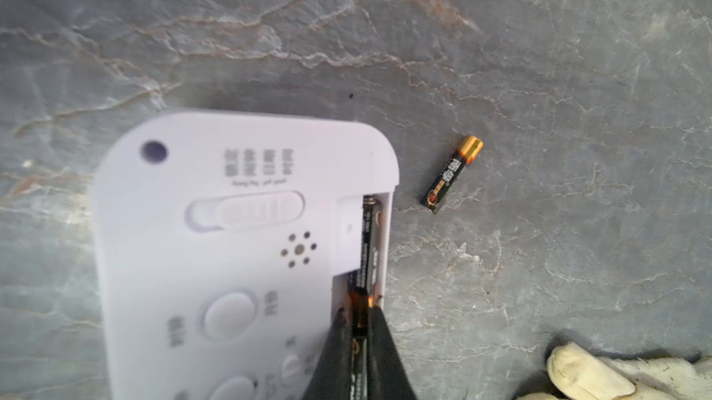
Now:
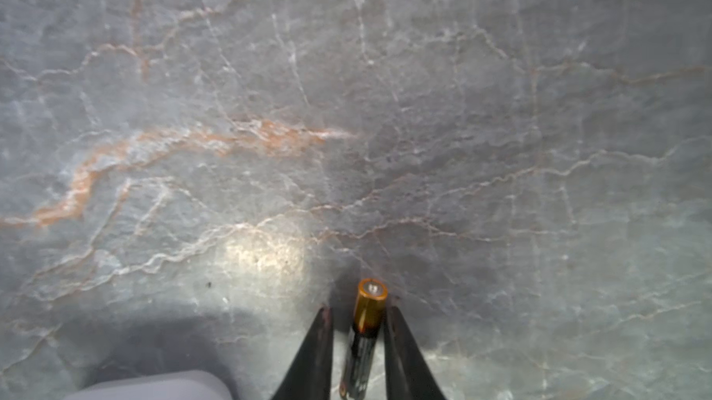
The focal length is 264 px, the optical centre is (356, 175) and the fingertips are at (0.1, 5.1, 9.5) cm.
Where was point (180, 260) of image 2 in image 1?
[337, 66]
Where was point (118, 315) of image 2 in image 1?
[254, 95]
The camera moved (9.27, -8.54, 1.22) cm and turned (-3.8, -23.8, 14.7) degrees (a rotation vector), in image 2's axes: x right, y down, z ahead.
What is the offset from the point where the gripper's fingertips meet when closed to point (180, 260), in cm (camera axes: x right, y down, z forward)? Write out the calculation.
Match in image 1: (337, 66)
Lens distortion: small
Corrected for the turn = (337, 66) rotated by (3.8, 23.8, -14.7) degrees = (418, 35)
Shift in x = 418 − 180 = 238 px
Pixels from centre = 418 − 356 = 62 px
Depth = (focal length × move right − pixels from centre × move ahead) ÷ shift = (264 × 9.27 − 62 × 1.22) ÷ 238 = (2447.28 − 75.64) ÷ 238 = 2371.64 ÷ 238 = 10.0 cm
Right of the camera ≈ -6.7 cm
Down from the camera ≈ 3.0 cm
Offset = (right, down, depth) − fingertips = (-6.7, 3.0, 10.0) − (0.1, 5.1, 9.5) = (-6.8, -2.1, 0.5) cm
Between the fingers? no
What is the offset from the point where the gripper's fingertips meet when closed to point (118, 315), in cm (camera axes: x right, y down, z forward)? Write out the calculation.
Match in image 1: (254, 95)
Lens distortion: small
Corrected for the turn = (254, 95) rotated by (3.8, 23.8, -14.7) degrees = (349, 96)
Shift in x = 349 − 118 = 231 px
Pixels from centre = 349 − 356 = -7 px
Depth = (focal length × move right − pixels from centre × move ahead) ÷ shift = (264 × 9.27 − (-7) × 1.22) ÷ 231 = (2447.28 − (-8.54)) ÷ 231 = 2455.82 ÷ 231 = 10.6 cm
Right of the camera ≈ -9.6 cm
Down from the camera ≈ 5.3 cm
Offset = (right, down, depth) − fingertips = (-9.6, 5.3, 10.6) − (0.1, 5.1, 9.5) = (-9.7, 0.2, 1.1) cm
Between the fingers? no
